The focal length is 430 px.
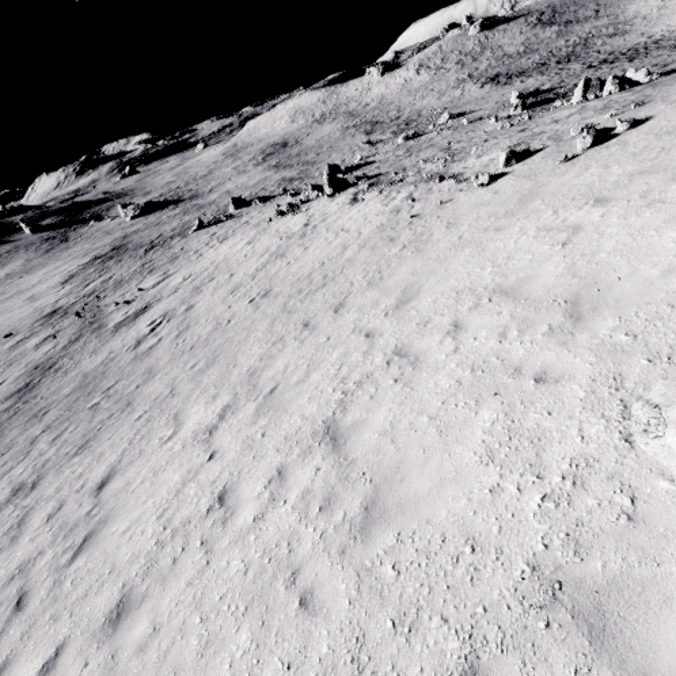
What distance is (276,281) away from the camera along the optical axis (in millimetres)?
16705

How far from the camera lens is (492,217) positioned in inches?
467

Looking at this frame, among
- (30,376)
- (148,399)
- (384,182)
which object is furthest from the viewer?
(384,182)

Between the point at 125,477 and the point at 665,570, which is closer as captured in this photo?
the point at 665,570

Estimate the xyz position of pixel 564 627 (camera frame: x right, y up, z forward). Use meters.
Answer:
(1.88, -2.43, 3.60)

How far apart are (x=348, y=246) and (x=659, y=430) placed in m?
12.8

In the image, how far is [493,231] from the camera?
11.0m

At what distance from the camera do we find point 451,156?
23.6 m

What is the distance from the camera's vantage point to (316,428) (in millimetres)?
7590

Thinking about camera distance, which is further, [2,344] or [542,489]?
[2,344]

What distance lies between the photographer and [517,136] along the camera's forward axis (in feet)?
67.5

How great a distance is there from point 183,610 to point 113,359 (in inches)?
526

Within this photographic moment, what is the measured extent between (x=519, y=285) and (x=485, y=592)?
5726mm

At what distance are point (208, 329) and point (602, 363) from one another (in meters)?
12.3

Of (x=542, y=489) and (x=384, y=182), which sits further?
(x=384, y=182)

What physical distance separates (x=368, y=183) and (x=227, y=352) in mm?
19216

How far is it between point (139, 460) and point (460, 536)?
7580 mm

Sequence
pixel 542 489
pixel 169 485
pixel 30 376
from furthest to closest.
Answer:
pixel 30 376, pixel 169 485, pixel 542 489

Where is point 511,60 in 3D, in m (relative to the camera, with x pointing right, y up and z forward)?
(28.07, 45.42, 78.93)

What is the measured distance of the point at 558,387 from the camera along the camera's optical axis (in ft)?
19.0

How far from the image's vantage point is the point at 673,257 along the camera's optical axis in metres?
6.80

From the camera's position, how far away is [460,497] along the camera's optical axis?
514 centimetres

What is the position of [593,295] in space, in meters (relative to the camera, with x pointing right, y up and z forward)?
(3.83, 0.61, 7.01)
